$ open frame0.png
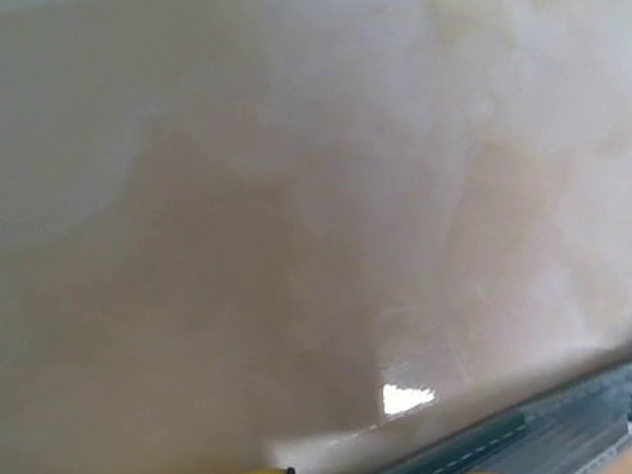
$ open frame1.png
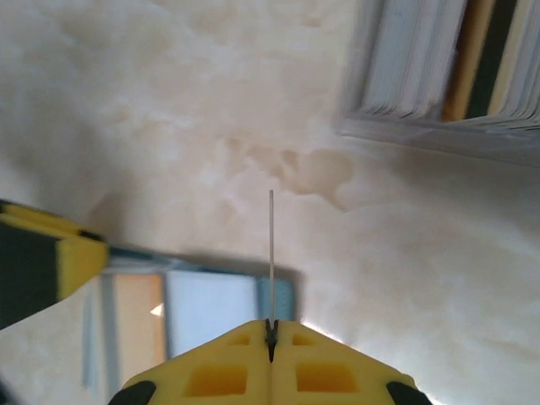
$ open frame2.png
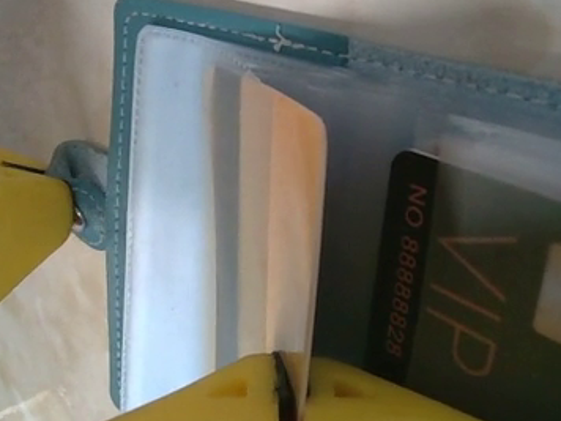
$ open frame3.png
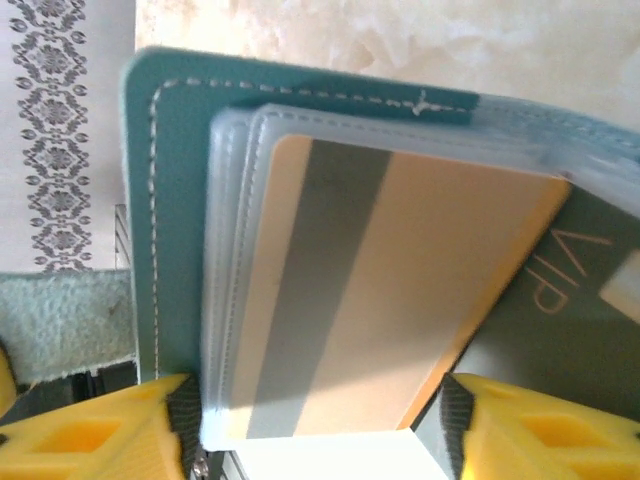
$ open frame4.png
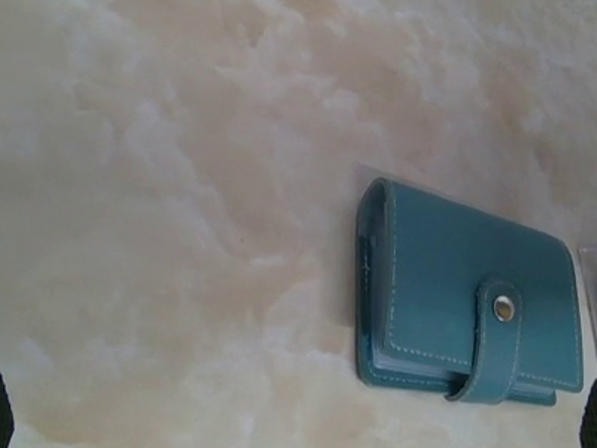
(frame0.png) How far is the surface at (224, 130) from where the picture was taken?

3.2 inches

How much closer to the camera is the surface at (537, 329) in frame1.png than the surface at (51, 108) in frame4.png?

1.7 inches

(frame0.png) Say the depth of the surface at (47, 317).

3.1 inches

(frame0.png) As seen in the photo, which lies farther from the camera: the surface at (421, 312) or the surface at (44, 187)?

The surface at (421, 312)

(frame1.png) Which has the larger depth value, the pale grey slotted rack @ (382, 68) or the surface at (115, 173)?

The surface at (115, 173)

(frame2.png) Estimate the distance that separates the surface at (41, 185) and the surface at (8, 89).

2.2 inches

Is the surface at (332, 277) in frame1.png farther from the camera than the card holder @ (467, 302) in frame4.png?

No

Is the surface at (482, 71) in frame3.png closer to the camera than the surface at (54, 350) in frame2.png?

Yes

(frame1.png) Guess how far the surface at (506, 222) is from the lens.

5.9 inches

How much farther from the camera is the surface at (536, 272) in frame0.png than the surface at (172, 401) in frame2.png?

1.0 inches

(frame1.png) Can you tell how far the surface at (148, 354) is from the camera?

8.7 inches

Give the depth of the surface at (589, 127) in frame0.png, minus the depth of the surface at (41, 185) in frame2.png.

-1.9 inches

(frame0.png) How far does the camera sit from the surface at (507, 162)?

3.7 inches

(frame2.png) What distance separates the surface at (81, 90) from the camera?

6.1 inches

